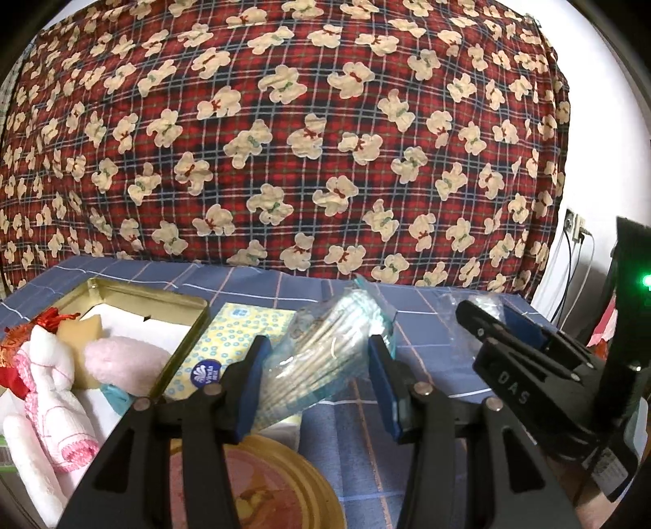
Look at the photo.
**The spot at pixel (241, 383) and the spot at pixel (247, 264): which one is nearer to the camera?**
The spot at pixel (241, 383) is closer.

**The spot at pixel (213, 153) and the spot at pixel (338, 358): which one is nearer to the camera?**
The spot at pixel (338, 358) is closer.

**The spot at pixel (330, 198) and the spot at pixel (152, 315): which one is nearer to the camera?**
The spot at pixel (152, 315) is closer.

